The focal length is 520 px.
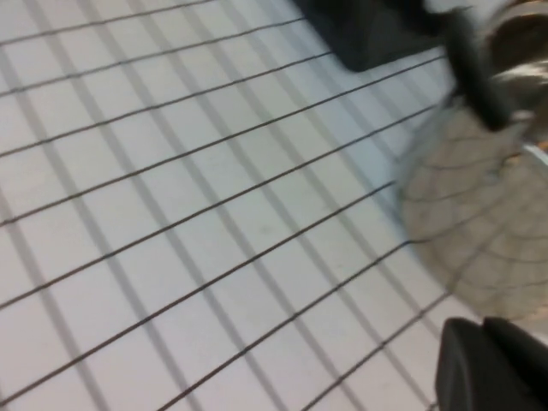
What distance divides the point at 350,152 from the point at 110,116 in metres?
0.185

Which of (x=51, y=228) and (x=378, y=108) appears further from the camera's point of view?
(x=378, y=108)

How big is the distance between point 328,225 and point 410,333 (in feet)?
0.301

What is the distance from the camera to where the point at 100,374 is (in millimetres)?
281

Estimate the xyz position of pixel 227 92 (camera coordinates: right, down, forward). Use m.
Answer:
(-0.036, -0.099, 0.414)

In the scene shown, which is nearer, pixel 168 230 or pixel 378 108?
pixel 168 230

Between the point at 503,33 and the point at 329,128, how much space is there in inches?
5.55

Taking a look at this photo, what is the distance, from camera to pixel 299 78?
44.5 centimetres

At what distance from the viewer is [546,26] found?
14.63 inches

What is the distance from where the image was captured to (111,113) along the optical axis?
0.372 m

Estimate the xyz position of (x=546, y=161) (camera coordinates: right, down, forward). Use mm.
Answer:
(141, -29, 270)

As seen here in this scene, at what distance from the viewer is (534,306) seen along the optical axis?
1.104 feet

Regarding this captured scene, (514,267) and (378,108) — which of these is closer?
(514,267)

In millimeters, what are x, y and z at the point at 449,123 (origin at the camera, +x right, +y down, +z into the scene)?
(106, -56, 314)

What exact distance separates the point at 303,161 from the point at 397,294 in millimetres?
122

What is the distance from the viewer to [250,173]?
0.379 m

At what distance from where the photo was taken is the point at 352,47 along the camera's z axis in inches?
18.11

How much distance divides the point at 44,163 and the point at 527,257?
30.4 centimetres

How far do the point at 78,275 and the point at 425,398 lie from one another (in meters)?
0.223

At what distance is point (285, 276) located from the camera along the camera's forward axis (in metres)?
0.343

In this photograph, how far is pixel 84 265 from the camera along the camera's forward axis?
31.0 centimetres
